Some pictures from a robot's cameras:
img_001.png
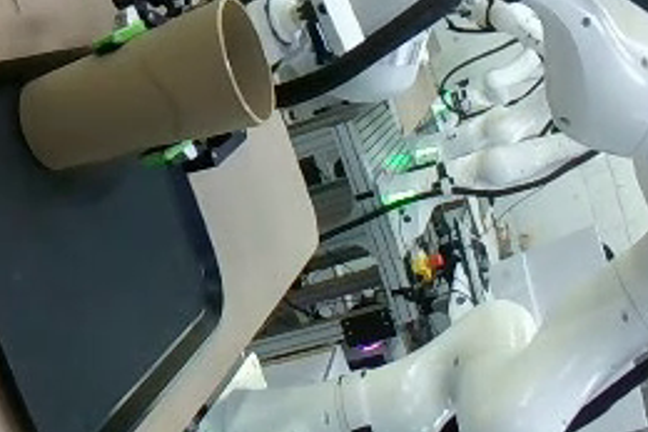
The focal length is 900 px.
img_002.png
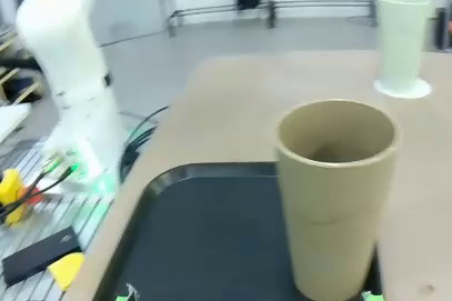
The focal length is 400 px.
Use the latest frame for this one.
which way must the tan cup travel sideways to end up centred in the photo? left
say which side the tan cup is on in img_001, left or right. left
